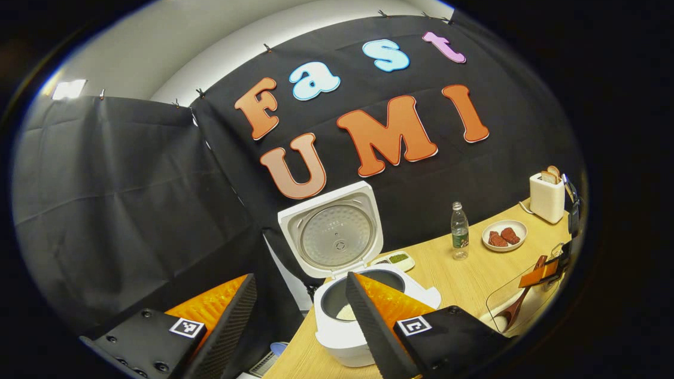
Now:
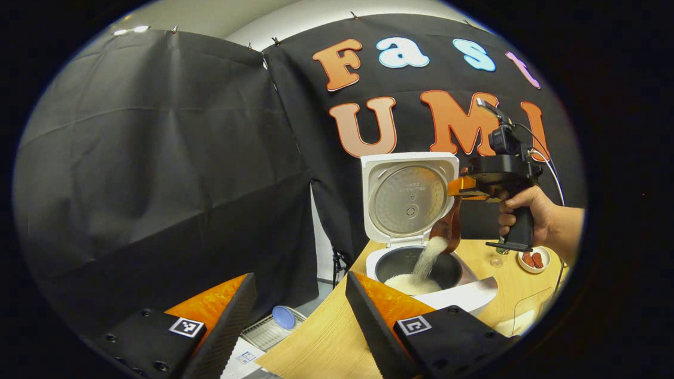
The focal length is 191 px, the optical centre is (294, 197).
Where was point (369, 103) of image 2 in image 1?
[292, 144]
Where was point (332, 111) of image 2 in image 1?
[262, 159]
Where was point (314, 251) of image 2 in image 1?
[287, 289]
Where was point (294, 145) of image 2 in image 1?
[236, 199]
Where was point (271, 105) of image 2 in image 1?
[206, 165]
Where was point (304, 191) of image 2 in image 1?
[258, 241]
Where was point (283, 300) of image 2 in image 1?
[276, 337]
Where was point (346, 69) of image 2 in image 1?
[266, 113]
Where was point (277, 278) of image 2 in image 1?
[262, 324]
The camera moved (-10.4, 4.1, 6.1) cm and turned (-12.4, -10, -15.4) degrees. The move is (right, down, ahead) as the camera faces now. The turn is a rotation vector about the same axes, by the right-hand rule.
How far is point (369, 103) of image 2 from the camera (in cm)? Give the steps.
In image 1: (292, 144)
Lens distortion: too large to triangulate
Estimated depth ≈ 70.9 cm
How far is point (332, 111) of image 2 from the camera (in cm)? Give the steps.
In image 1: (262, 159)
Lens distortion: too large to triangulate
Estimated depth ≈ 84.6 cm
